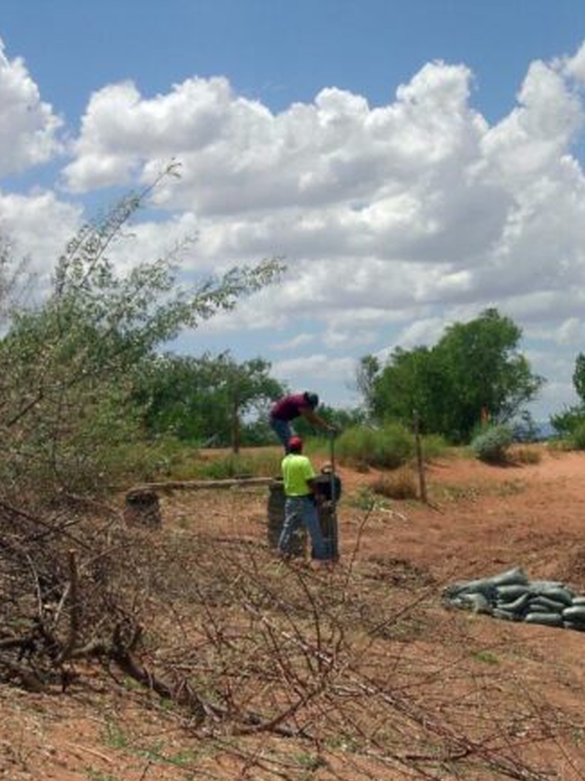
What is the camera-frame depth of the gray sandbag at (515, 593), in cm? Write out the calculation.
Edges: (495, 595), (529, 589)
Actual size across the view: about 35.3 cm
Size in the image = sqrt((529 - 495)^2 + (595 - 589)^2) = 35 px
Focal length: about 1470 px
Depth = focal length * actual size / size in the image = 1470 * 35.3 / 35 = 1482.6 cm
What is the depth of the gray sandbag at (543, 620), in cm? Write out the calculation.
Edges: (525, 618), (562, 620)
Actual size across the view: about 37.3 cm
Size in the image = sqrt((562 - 525)^2 + (620 - 618)^2) = 37 px
Depth = focal length * actual size / size in the image = 1470 * 37.3 / 37 = 1481.9 cm
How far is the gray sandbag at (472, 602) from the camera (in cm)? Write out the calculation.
Edges: (457, 604), (491, 604)
Actual size across the view: about 33.4 cm
Size in the image = 491 - 457 = 34 px
Depth = focal length * actual size / size in the image = 1470 * 33.4 / 34 = 1444.1 cm
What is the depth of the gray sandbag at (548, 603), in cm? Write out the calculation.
Edges: (529, 601), (567, 605)
Actual size across the view: about 39.5 cm
Size in the image = sqrt((567 - 529)^2 + (605 - 601)^2) = 38 px
Depth = focal length * actual size / size in the image = 1470 * 39.5 / 38 = 1528.0 cm
